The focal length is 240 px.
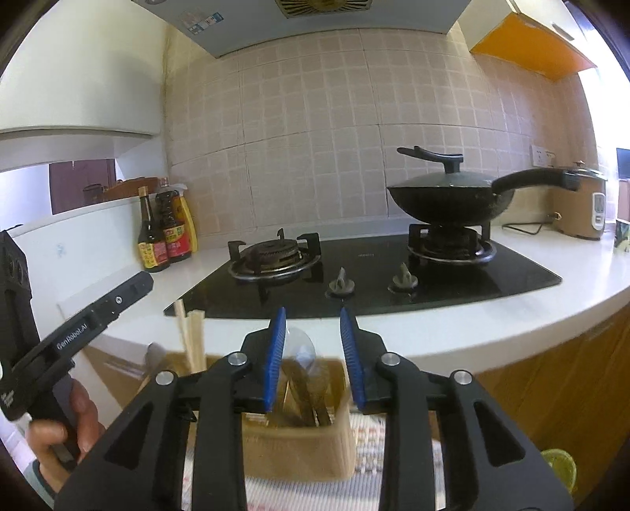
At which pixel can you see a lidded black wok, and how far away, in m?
(449, 197), 0.369 m

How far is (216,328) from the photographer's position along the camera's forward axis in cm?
31.9

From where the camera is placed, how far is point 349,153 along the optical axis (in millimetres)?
724

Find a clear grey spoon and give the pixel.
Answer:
(300, 348)

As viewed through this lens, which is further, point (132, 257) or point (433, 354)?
point (132, 257)

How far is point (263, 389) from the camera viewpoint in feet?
0.216

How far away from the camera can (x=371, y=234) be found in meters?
0.751

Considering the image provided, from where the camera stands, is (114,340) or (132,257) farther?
(132,257)

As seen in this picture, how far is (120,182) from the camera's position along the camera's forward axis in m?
0.687

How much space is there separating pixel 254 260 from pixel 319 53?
0.731 meters

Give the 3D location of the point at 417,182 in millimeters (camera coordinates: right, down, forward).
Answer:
(209, -150, 445)

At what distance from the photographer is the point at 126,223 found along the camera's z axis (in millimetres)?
603

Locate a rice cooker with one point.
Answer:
(583, 204)

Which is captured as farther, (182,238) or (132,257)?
(182,238)

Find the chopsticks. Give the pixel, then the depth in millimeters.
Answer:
[189, 334], 198 millimeters

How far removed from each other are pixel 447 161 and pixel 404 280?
1.019 ft

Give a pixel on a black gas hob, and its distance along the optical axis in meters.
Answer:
[374, 275], 0.429 meters

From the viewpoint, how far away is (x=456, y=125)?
0.638 metres

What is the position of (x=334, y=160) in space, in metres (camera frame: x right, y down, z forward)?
(0.065, -0.306, 0.737)

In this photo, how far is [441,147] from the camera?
0.672 m

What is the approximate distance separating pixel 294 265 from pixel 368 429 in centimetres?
35.1

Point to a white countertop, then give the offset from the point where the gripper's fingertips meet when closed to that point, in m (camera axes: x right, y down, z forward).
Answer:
[473, 326], offset (0.193, 0.050, 0.111)

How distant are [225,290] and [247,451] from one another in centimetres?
33.6
